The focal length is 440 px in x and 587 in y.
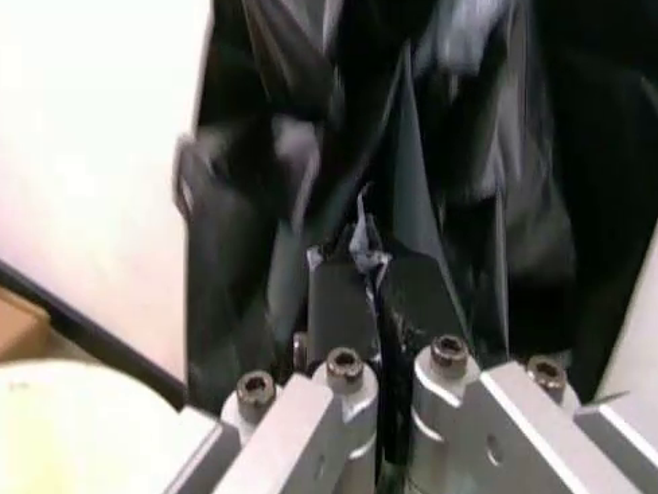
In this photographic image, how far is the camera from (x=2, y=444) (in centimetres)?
28.6

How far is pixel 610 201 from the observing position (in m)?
0.230

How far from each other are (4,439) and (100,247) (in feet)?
1.038

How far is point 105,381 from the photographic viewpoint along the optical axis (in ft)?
0.942

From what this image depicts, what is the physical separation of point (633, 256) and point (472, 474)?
203 mm

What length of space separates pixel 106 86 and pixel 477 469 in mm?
501

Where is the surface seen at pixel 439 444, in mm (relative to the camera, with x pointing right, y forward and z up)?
(22, 89, -30)

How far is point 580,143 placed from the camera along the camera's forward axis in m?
0.228

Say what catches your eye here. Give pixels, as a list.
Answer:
- garbage bag (432, 119)

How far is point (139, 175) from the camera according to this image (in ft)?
1.612

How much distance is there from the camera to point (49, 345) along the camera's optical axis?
2.179 ft

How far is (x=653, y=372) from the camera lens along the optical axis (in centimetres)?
30.4

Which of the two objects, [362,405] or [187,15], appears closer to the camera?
[362,405]

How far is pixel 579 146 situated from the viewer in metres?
0.228

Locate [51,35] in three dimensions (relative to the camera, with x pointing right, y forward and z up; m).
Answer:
(-0.318, 0.485, 0.181)

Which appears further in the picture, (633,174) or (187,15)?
(187,15)

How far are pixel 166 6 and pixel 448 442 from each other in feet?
1.338

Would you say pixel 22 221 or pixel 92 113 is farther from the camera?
pixel 22 221
